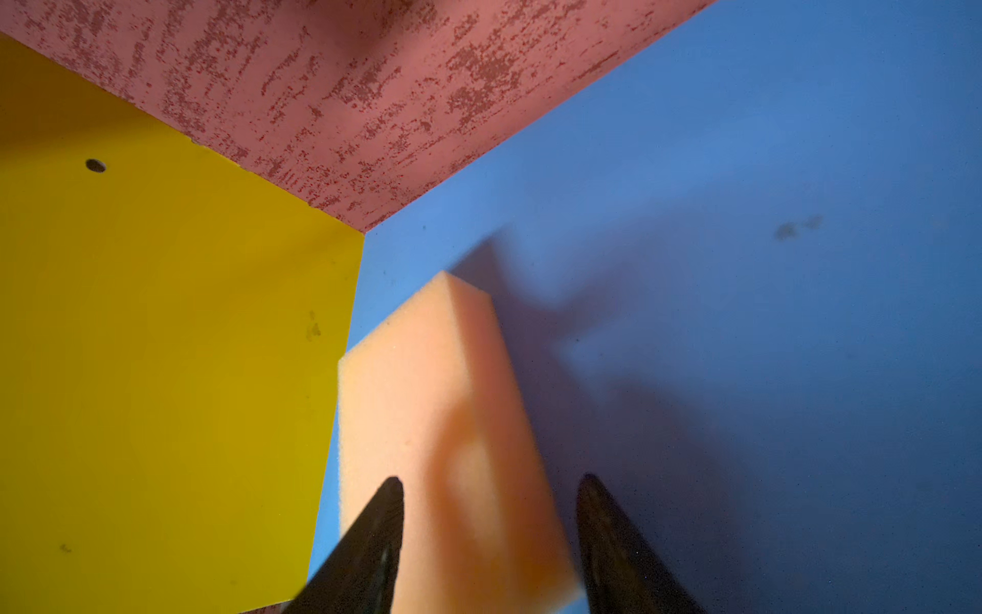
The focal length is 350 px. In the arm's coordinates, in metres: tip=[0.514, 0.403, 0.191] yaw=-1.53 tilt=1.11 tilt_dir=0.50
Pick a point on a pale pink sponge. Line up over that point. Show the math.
Pale pink sponge: pixel (434, 423)
Spot straight below the gripper: (479, 495)
Error right in the picture: about -0.017 m
Error up in the picture: about 0.019 m
Picture right, in the arm's axes = (cos(yaw), sin(yaw)) = (cos(-1.53), sin(-1.53)) = (0.041, -0.999)
Picture up, in the arm's axes = (-sin(yaw), cos(yaw)) = (0.999, 0.041)
Move = error right * picture right + error up * picture up = -0.017 * (0.041, -0.999) + 0.019 * (0.999, 0.041) = (0.018, 0.018) m
Target = tip + move = (0.514, 0.403) + (0.018, 0.018) = (0.532, 0.421) m
Distance to move = sqrt(0.018^2 + 0.018^2) = 0.025 m
Lined up before the move (within 0.02 m)? 0.025 >= 0.02, so no
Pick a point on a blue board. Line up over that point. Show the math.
Blue board: pixel (717, 237)
Spot straight below the gripper: (479, 495)
Error right in the picture: about 0.069 m
Error up in the picture: about 0.062 m
Picture right, in the arm's axes = (cos(yaw), sin(yaw)) = (cos(-1.53), sin(-1.53)) = (0.041, -0.999)
Picture up, in the arm's axes = (-sin(yaw), cos(yaw)) = (0.999, 0.041)
Move = error right * picture right + error up * picture up = 0.069 * (0.041, -0.999) + 0.062 * (0.999, 0.041) = (0.065, -0.066) m
Target = tip + move = (0.514, 0.403) + (0.065, -0.066) = (0.579, 0.337) m
Distance to move = sqrt(0.065^2 + (-0.066)^2) = 0.093 m
Lined up before the move (within 0.02 m)? 0.093 >= 0.02, so no
